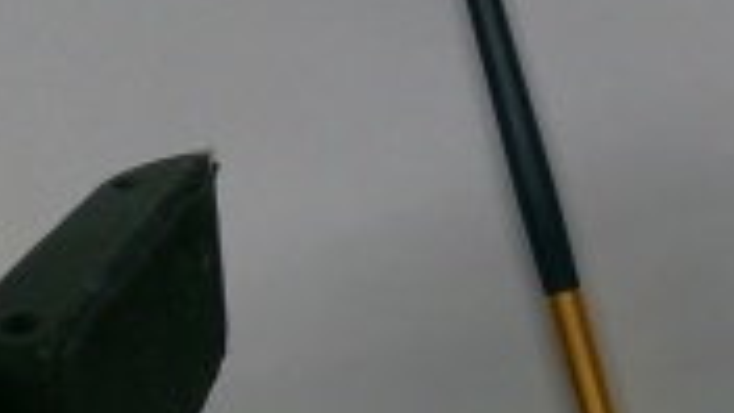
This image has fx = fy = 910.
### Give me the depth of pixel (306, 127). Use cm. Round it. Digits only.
19

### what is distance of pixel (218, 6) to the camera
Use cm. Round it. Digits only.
19

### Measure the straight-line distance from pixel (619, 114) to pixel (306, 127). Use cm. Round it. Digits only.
6

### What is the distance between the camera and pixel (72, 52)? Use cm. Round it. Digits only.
20

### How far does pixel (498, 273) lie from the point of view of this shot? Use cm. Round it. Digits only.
19

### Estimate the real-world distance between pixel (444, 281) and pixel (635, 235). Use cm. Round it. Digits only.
4

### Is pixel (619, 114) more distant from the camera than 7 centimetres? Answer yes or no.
Yes.

